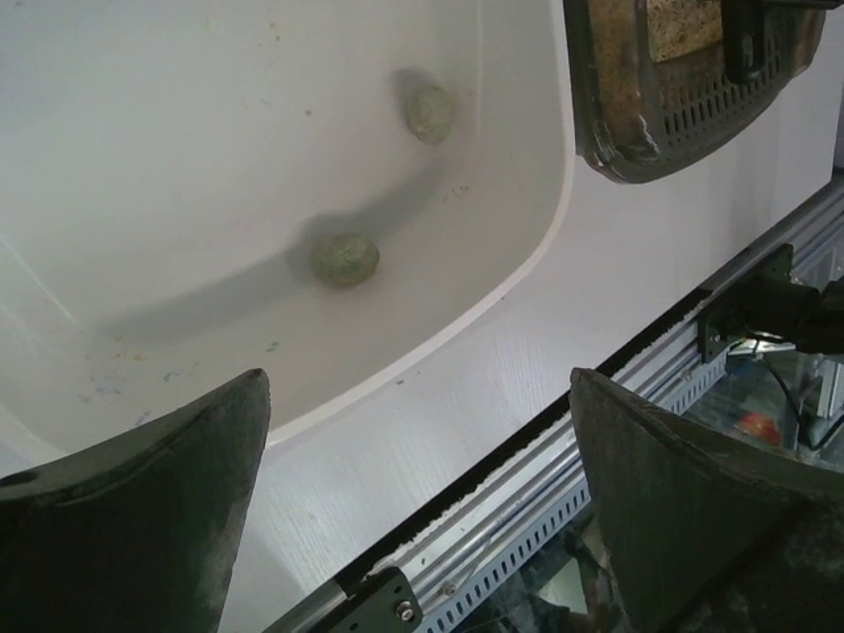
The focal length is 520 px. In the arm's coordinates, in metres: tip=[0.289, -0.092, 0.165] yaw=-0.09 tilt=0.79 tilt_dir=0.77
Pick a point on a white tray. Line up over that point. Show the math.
White tray: pixel (186, 137)
Going straight down, the gripper lands at: (260, 281)
Error right in the picture: about -0.028 m
Error up in the picture: about 0.072 m
Picture right, in the arm's axes = (cos(yaw), sin(yaw)) = (cos(-0.09), sin(-0.09)) = (0.996, -0.090)
Picture up, in the arm's axes = (-sin(yaw), cos(yaw)) = (0.090, 0.996)
Move = error right * picture right + error up * picture up = -0.028 * (0.996, -0.090) + 0.072 * (0.090, 0.996) = (-0.021, 0.074) m
New position = tip + move = (0.289, -0.092) + (-0.021, 0.074) = (0.268, -0.018) m
Length of the move = sqrt((-0.021)^2 + 0.074^2) = 0.077 m
Lined up already (within 0.02 m)? 0.077 >= 0.02, so no
